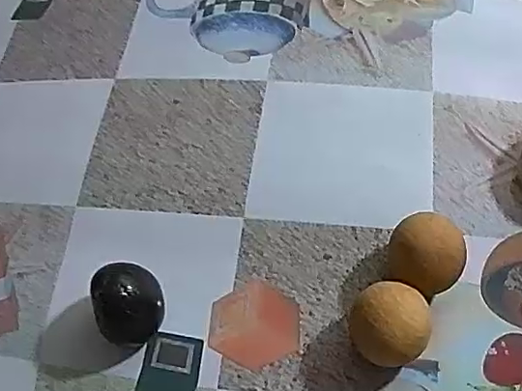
the small round black fruit at (128, 296) range from camera (meters)	0.18
the small tan longan at (391, 314) range from camera (meters)	0.17
the small round black fruit at (128, 296) physical width (meters)	0.02
true distance the small round black fruit at (128, 296) to the small tan longan at (391, 314) (meters)	0.08
